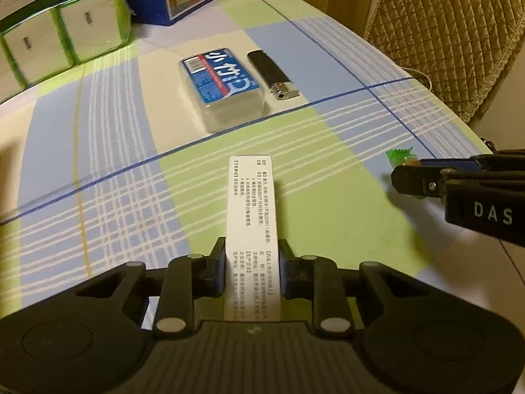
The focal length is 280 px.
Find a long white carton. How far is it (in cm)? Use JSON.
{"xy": [251, 223], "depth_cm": 14.0}
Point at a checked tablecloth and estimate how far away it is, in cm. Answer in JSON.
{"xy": [110, 170], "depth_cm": 21.2}
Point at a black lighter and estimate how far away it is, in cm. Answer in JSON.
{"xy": [271, 75], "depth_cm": 27.3}
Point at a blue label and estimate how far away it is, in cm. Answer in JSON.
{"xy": [221, 83], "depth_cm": 22.5}
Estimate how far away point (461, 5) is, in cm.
44.5
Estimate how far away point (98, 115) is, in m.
0.251
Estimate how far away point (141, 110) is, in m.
0.253
